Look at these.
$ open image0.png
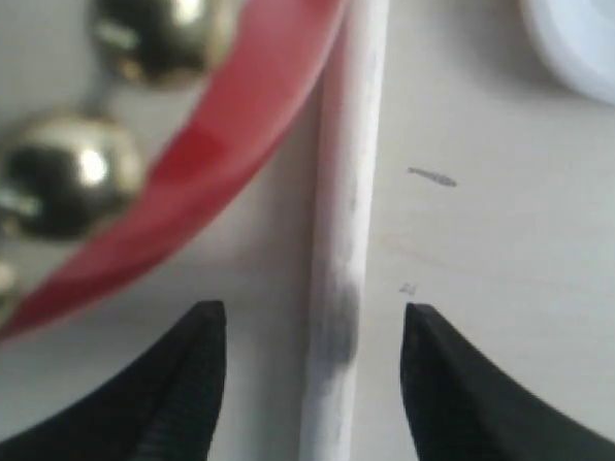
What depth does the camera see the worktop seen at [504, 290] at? 141 millimeters
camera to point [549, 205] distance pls 136 millimeters
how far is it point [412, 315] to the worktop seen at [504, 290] 44 millimeters
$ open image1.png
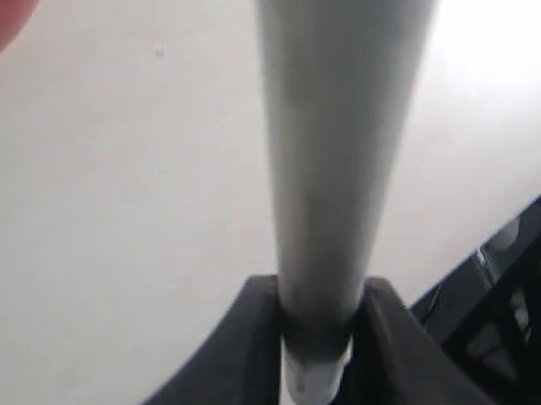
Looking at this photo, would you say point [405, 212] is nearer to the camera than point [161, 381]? No
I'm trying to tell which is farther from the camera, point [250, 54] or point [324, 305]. Point [250, 54]
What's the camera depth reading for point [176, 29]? 311 millimeters
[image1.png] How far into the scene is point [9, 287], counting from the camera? 271 millimeters
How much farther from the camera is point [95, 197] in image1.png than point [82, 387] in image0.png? 144 millimeters
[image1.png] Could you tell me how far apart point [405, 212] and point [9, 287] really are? 207 millimeters
